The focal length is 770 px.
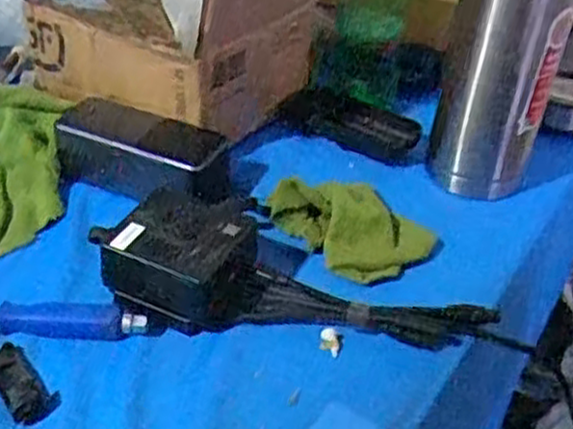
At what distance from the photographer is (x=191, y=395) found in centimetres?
44.4

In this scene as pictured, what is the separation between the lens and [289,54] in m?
0.64

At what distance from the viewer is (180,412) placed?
1.425 feet

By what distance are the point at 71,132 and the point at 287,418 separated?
26.8cm

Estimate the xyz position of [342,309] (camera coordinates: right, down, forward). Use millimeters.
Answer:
(34, 58, 477)

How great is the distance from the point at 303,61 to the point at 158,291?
0.27 m

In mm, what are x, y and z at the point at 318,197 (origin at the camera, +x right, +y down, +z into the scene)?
(23, -12, 551)

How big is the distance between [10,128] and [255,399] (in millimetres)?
317

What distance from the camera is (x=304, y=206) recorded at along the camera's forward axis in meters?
0.55

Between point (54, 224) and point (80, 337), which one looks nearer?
point (80, 337)

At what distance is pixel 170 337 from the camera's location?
471 mm

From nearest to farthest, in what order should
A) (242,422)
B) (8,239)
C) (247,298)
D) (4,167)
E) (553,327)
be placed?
(242,422) < (247,298) < (8,239) < (4,167) < (553,327)

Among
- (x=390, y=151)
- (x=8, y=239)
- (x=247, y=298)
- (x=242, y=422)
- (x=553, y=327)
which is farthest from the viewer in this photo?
(x=553, y=327)

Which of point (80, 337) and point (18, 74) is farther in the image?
point (18, 74)

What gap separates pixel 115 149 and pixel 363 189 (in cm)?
18.5

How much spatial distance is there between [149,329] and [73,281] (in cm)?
5.7

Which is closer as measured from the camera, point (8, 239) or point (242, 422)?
point (242, 422)

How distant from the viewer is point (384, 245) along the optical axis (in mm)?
531

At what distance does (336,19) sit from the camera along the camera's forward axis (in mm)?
658

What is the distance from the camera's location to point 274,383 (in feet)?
1.49

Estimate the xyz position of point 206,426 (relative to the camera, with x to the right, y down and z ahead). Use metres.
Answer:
(-0.044, 0.118, 0.427)

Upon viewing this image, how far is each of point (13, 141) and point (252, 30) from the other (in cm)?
20.9

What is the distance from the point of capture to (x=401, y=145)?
672 millimetres
